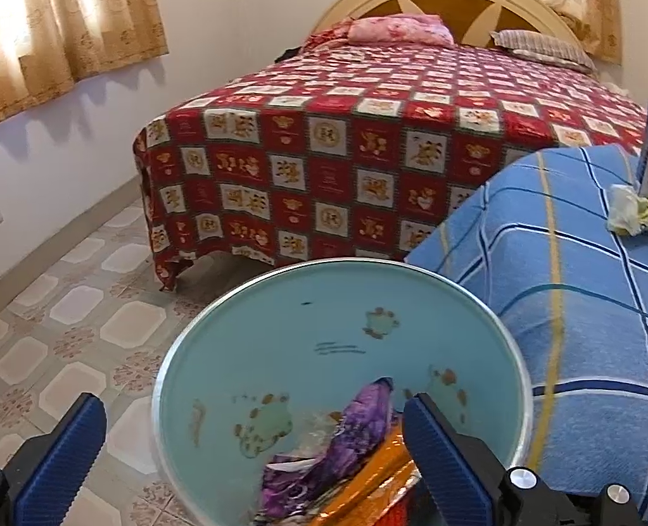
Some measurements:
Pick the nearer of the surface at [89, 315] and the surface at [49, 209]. the surface at [89, 315]
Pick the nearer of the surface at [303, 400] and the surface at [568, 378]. the surface at [568, 378]
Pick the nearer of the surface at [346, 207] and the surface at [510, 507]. the surface at [510, 507]
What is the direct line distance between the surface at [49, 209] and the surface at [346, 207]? 132.1 cm
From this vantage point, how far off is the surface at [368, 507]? 25.4 cm
